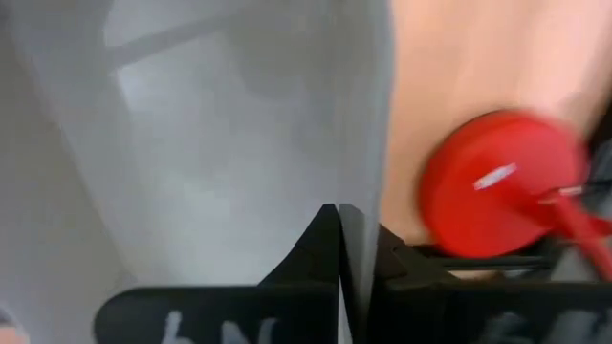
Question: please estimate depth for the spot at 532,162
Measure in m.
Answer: 0.258 m or so.

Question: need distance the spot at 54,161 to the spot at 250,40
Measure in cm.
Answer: Looks like 15.4 cm.

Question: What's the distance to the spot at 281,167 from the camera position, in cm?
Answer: That's 22.4 cm.

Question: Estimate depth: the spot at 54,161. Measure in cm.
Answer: Looks like 20.4 cm.

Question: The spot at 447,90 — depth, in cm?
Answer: Maybe 24.7 cm.

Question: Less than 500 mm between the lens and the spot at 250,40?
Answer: yes

